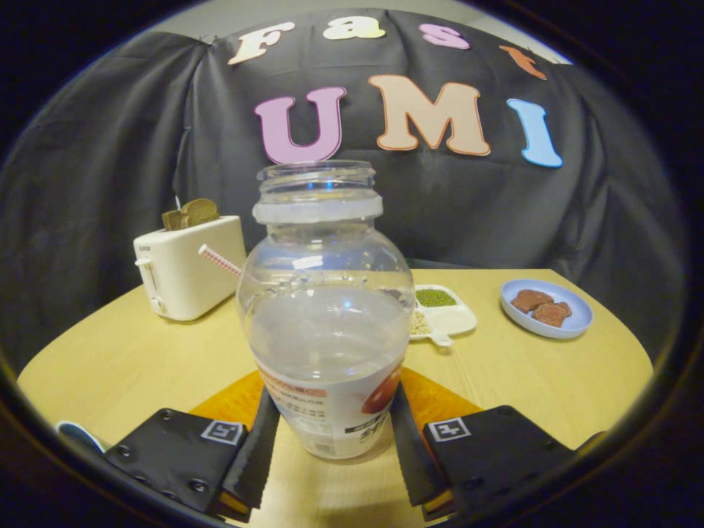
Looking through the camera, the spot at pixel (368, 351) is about 72 mm away.
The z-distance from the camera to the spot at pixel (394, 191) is 629 mm.
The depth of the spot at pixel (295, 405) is 77 mm.
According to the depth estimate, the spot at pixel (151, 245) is 262 mm from the camera.
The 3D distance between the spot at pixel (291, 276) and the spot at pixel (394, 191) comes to 619 mm.
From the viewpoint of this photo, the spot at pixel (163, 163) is 589 mm away.
